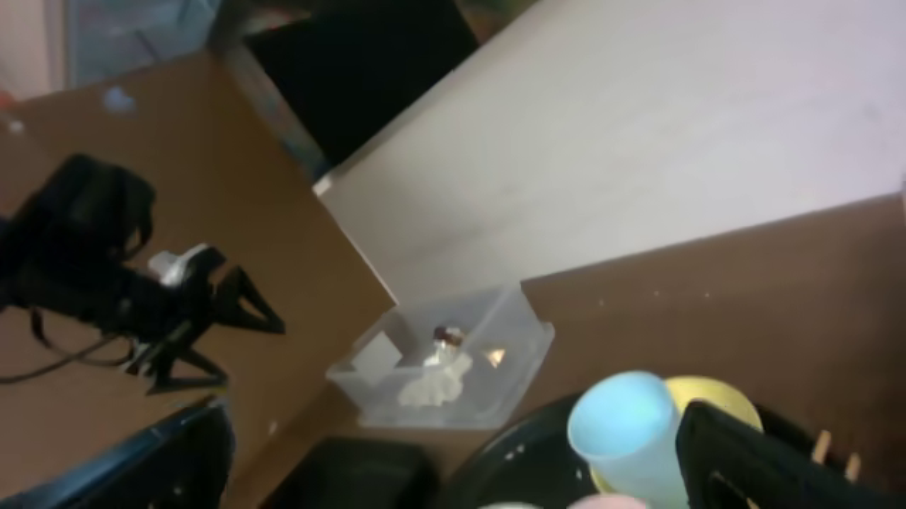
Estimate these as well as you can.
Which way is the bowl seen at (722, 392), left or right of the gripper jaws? I'd say right.
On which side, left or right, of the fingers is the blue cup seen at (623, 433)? Right!
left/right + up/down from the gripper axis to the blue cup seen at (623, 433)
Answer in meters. Go 0.131 meters to the right and 0.197 meters down.
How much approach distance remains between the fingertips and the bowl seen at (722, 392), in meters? Estimated 0.192 meters.
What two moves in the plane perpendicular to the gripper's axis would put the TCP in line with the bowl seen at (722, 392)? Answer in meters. To center the bowl seen at (722, 392) on the tool axis, the gripper moves 0.200 meters to the right and 0.161 meters down.
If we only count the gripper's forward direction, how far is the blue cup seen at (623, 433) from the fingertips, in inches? About 7.4 inches.
